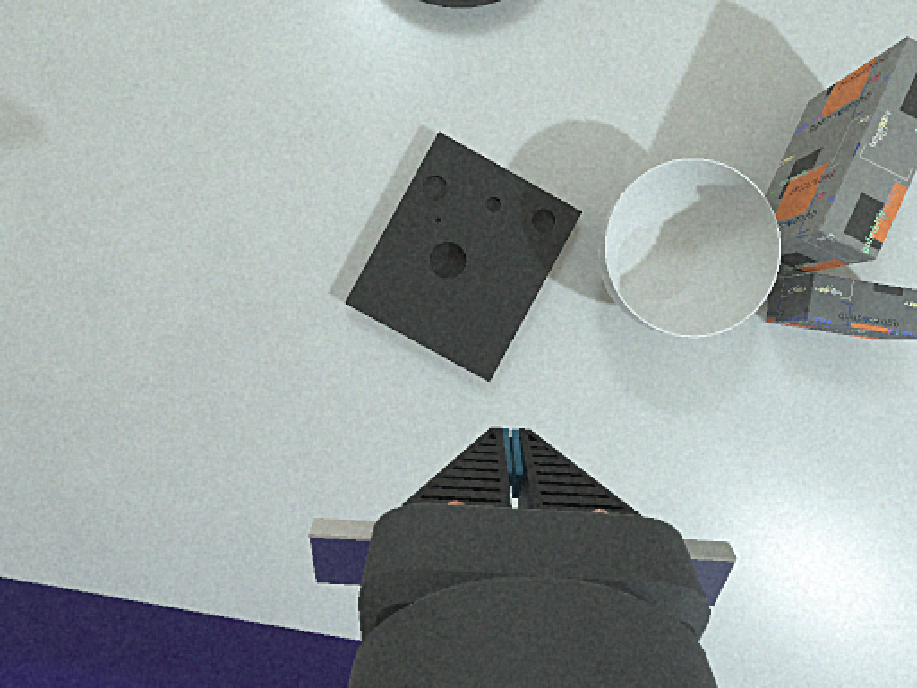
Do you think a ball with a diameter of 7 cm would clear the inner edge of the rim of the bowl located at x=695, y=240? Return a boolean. true
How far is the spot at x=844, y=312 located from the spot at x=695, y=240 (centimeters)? 12 cm
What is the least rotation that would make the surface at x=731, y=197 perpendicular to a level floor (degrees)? 15 deg
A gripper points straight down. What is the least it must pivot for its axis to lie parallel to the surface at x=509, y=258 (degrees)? 90 deg
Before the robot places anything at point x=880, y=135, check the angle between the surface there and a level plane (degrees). 0 deg
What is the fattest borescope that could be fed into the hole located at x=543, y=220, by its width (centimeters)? 2 cm
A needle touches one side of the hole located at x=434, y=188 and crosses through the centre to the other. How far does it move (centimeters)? 2 cm
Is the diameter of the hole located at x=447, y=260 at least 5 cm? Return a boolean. false
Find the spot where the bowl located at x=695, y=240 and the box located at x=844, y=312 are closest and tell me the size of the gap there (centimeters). 4 cm
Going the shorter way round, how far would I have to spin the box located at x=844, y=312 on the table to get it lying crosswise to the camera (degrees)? 9 deg
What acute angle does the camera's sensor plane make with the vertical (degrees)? 88 deg
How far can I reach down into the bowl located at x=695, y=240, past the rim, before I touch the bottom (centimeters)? 6 cm
